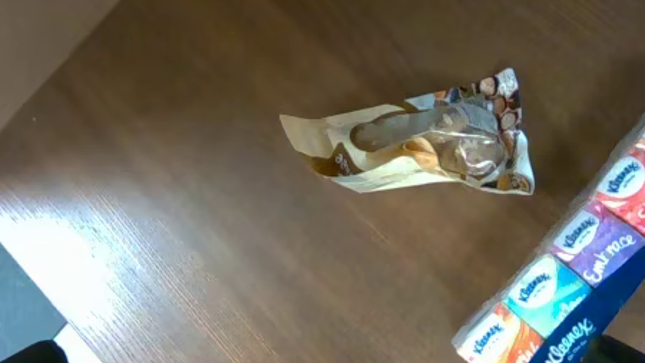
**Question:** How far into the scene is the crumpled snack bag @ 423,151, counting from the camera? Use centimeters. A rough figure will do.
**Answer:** 38 cm

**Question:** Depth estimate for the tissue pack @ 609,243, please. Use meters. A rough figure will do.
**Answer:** 0.34 m

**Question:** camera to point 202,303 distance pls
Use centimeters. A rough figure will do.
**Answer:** 45 cm

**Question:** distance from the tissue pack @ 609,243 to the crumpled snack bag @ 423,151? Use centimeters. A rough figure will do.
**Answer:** 16 cm

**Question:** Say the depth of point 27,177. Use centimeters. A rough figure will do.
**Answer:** 51 cm

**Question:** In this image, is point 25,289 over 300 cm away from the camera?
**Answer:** no

